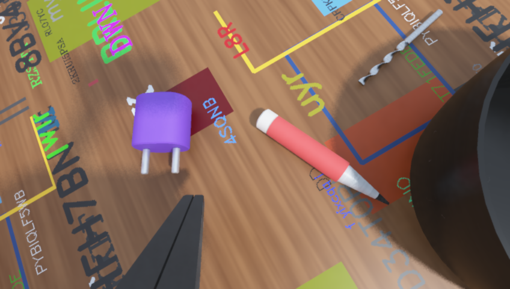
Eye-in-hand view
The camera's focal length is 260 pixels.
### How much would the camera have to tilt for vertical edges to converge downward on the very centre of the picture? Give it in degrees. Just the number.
15

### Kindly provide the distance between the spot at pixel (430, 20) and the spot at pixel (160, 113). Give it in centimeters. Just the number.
17.9

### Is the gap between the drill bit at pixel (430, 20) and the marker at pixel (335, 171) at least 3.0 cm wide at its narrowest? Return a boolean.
True

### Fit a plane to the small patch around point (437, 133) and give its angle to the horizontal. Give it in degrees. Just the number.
85

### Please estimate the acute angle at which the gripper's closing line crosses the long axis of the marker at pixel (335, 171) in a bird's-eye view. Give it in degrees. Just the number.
37

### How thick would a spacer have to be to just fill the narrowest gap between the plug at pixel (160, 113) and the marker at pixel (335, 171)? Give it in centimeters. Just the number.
4.1

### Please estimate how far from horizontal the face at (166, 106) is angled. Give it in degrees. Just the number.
11

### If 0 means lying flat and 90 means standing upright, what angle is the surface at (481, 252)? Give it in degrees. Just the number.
88

